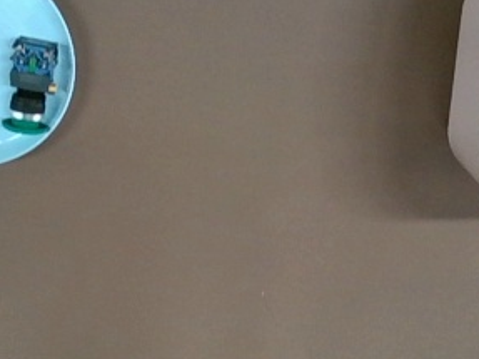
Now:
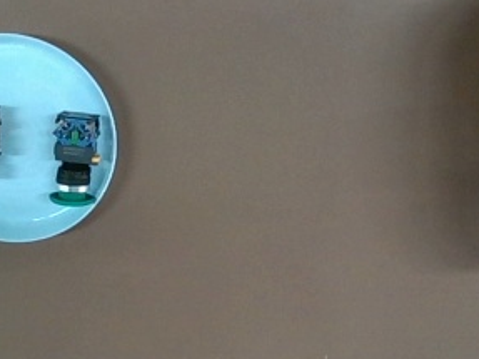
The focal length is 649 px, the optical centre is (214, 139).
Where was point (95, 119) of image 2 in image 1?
[54, 47]
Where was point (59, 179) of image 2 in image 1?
[13, 105]
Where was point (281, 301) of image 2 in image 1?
[224, 238]
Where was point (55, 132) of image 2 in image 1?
[12, 58]
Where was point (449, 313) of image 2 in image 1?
[380, 258]
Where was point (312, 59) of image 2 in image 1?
[277, 5]
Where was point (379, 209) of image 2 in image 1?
[326, 157]
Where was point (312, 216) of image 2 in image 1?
[262, 159]
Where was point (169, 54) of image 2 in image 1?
out of view
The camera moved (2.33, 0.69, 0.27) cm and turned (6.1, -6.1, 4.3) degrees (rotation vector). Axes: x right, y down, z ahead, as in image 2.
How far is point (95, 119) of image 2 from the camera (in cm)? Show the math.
Same point in image 1: (54, 47)
Lens distortion: small
With the camera's turn undone = (54, 47) rotated by (-6.1, 6.1, -4.3) degrees = (123, 127)
Disparity in x = 123 - 95 = 28 px
Pixels from centre = 123 - 214 = -91 px
Depth = (focal length · move right - pixels from centre · move ahead) / disparity = (649 · 2.33 - (-91) · 0.27) / 28 = (1512.17 - (-24.57)) / 28 = 1536.74 / 28 = 54.9 cm
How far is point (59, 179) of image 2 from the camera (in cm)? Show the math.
Same point in image 1: (13, 105)
Lens distortion: small
With the camera's turn undone = (13, 105) rotated by (-6.1, 6.1, -4.3) degrees = (87, 186)
Disparity in x = 87 - 59 = 28 px
Pixels from centre = 87 - 214 = -127 px
Depth = (focal length · move right - pixels from centre · move ahead) / disparity = (649 · 2.33 - (-127) · 0.27) / 28 = (1512.17 - (-34.29)) / 28 = 1546.46 / 28 = 55.2 cm
